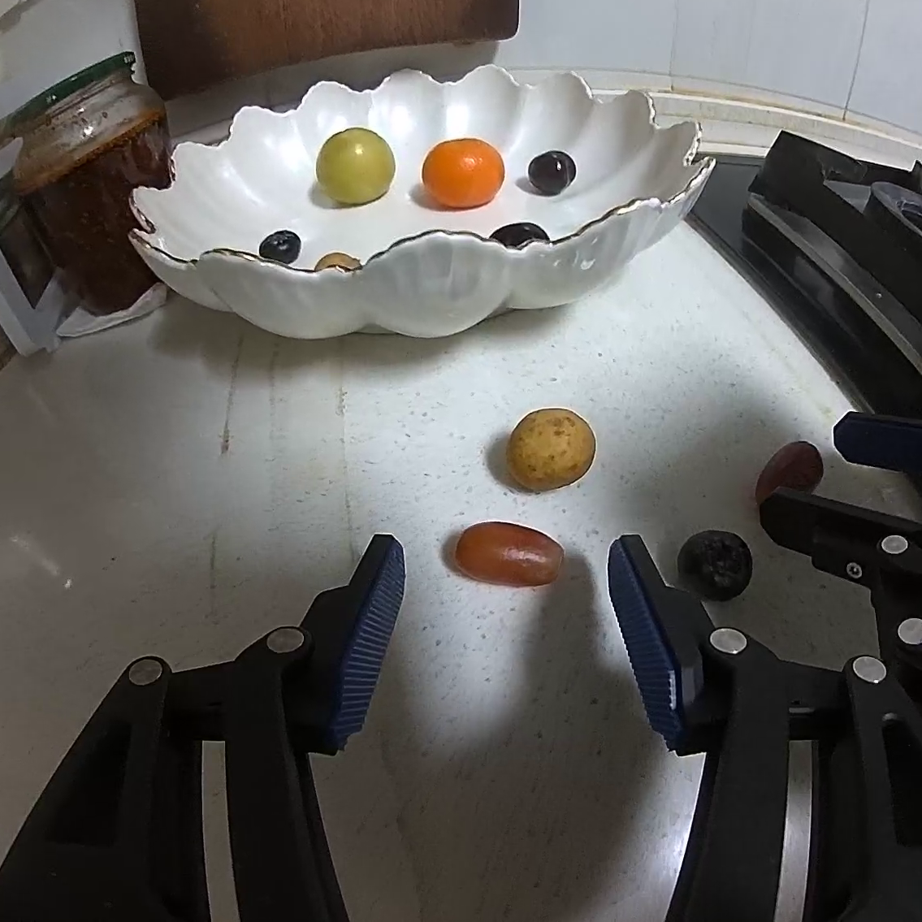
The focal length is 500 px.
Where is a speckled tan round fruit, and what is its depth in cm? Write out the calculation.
Location: (553, 443)
Edge pixels: (507, 454), (595, 444)
Span in pixels = sqrt((595 - 507)^2 + (454 - 444)^2) = 89 px
Real span: about 2.6 cm
Depth = focal length * real span / span in pixels = 500 * 2.6 / 89 = 14.6 cm
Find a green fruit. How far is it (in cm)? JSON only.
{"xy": [355, 161], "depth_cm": 24.8}
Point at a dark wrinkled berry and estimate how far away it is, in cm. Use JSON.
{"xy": [716, 564], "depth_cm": 12.6}
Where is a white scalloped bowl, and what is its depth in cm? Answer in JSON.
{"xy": [431, 274], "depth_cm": 13.2}
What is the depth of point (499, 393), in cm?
18.5
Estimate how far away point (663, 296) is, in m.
0.225
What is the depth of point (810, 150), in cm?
23.9
